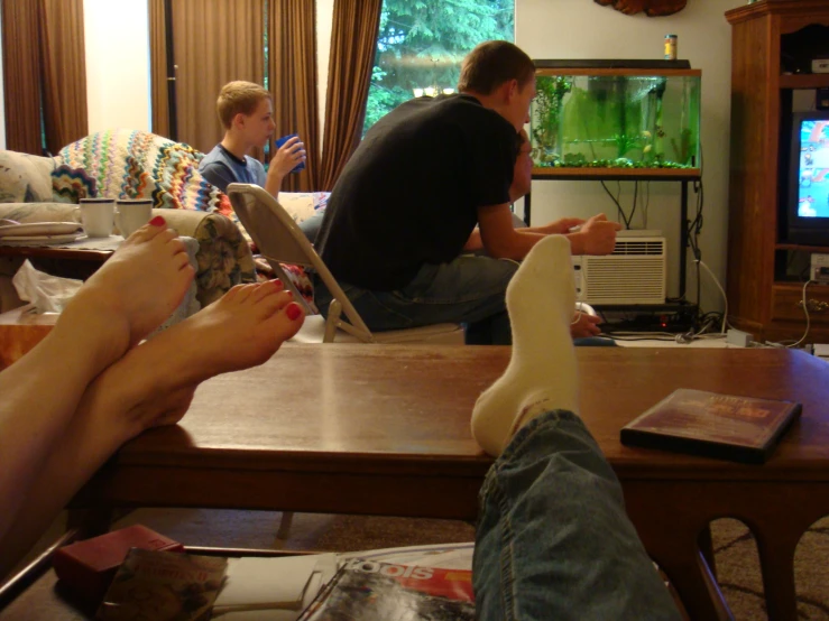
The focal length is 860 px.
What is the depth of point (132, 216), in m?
2.094
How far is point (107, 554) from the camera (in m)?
0.980
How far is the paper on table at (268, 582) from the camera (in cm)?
99.3
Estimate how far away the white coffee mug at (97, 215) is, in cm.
215.4
